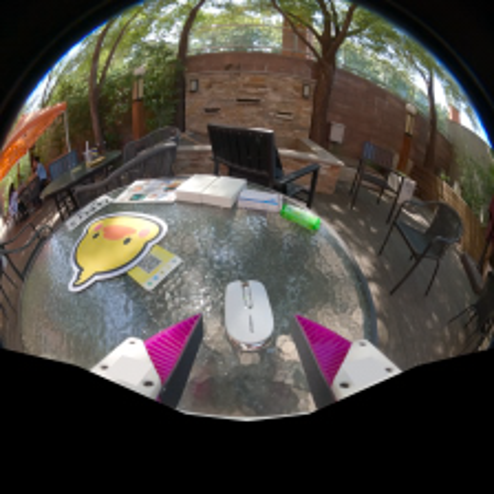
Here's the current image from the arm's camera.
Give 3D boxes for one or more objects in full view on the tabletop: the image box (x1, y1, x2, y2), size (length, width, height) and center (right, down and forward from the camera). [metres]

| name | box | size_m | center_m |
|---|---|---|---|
| white computer mouse | [225, 280, 273, 351] | [0.097, 0.055, 0.020] | [0.002, 0.084, 0.233] |

